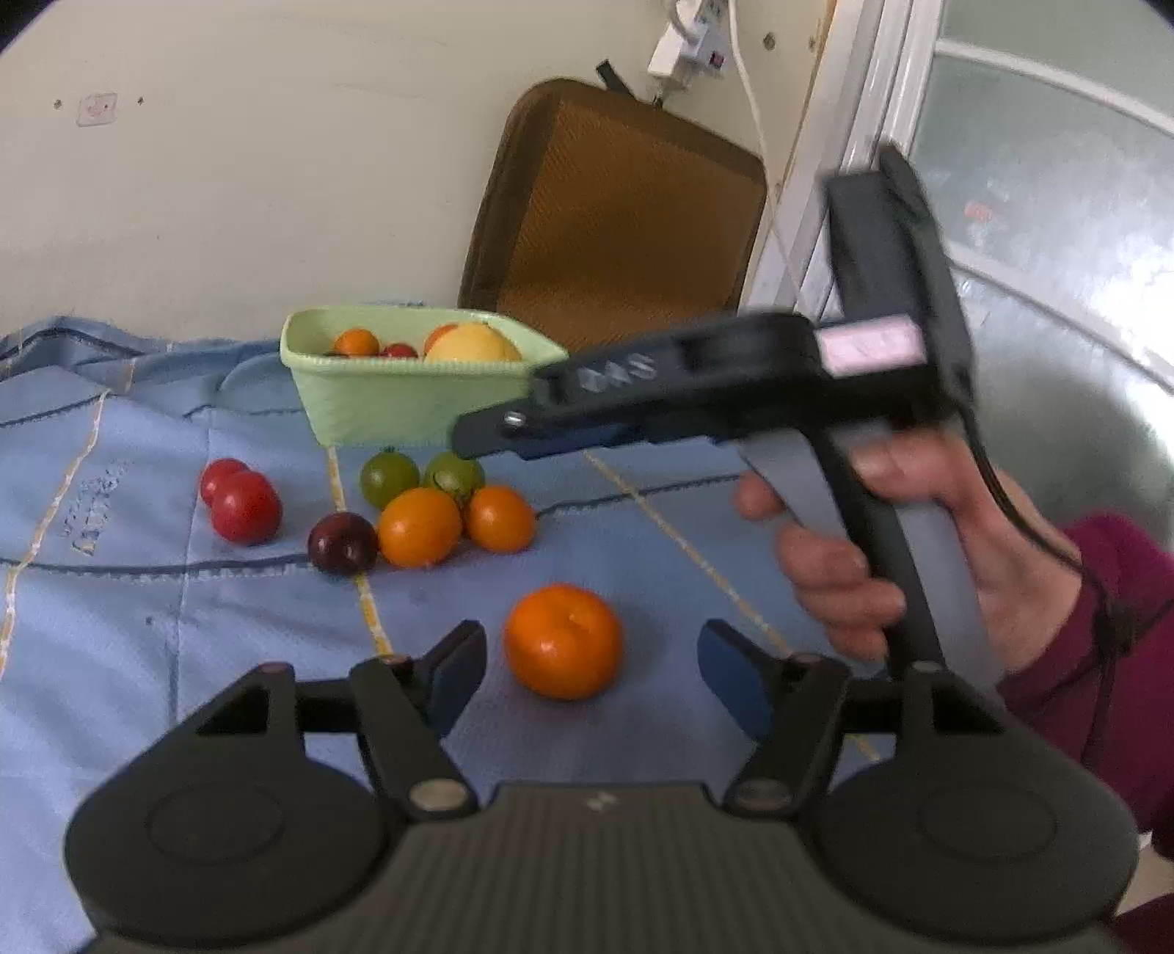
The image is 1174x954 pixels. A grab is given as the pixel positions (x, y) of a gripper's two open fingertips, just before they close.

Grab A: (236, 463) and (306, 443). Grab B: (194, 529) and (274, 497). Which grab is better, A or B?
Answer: B

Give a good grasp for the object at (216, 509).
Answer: [[185, 532], [281, 491]]

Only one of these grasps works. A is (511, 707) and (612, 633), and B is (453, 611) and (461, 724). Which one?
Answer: A

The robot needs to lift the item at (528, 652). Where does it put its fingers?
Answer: [[470, 688], [646, 654]]

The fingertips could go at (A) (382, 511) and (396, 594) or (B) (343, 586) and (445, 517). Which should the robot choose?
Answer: A

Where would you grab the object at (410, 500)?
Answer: [[371, 506], [442, 606]]

